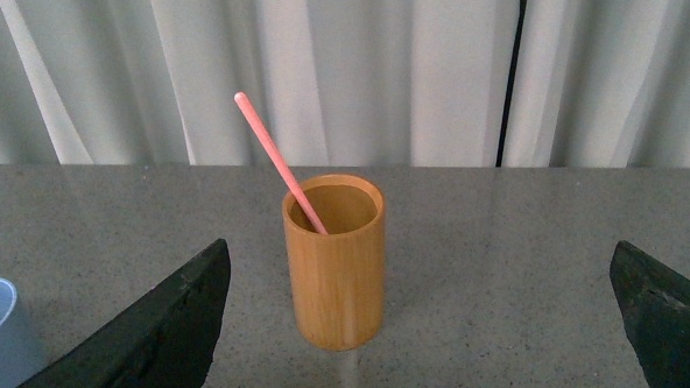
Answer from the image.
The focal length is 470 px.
| the holder at 336,260 fingertip range | 24.4 cm |
